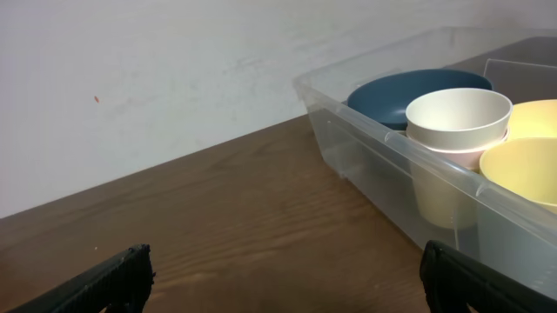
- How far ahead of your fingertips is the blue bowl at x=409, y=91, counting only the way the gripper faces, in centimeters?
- 34.9 cm ahead.
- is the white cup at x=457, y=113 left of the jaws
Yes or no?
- No
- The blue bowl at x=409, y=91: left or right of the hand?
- Easy: right.
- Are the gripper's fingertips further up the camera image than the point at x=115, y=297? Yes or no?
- Yes.
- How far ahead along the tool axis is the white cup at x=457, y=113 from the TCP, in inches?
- The white cup at x=457, y=113: 6.9 in.
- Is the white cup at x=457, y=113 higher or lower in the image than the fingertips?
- In the image, the white cup at x=457, y=113 appears higher than the fingertips.
